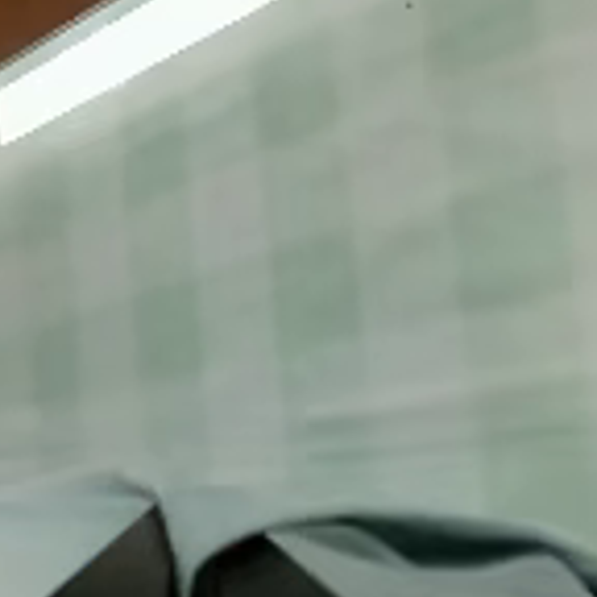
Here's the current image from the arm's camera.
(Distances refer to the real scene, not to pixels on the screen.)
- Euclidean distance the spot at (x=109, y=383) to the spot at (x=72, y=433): 35 mm
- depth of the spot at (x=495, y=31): 341 mm
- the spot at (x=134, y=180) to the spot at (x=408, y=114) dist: 141 mm
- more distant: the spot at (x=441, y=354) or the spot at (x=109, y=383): the spot at (x=109, y=383)
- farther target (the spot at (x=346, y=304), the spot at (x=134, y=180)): the spot at (x=134, y=180)
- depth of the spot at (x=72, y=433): 449 mm
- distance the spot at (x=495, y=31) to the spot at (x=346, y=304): 109 mm
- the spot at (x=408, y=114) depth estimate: 358 mm
